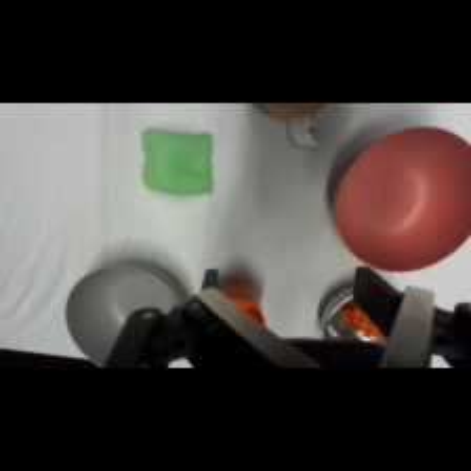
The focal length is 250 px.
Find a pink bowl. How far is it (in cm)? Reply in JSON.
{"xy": [404, 205], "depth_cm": 35.4}
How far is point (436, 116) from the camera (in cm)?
32.8
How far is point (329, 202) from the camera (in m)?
0.36
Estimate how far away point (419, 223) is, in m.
0.35
